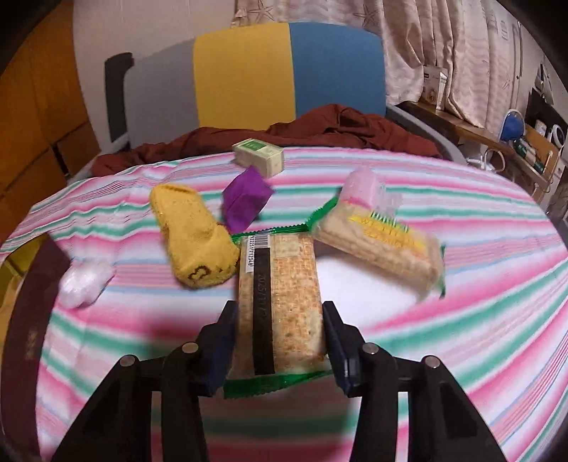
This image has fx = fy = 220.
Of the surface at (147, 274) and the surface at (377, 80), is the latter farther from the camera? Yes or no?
yes

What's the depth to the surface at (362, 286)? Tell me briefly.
15.8 cm from the camera.

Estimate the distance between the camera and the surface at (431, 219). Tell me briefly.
Maybe 20.5 cm.

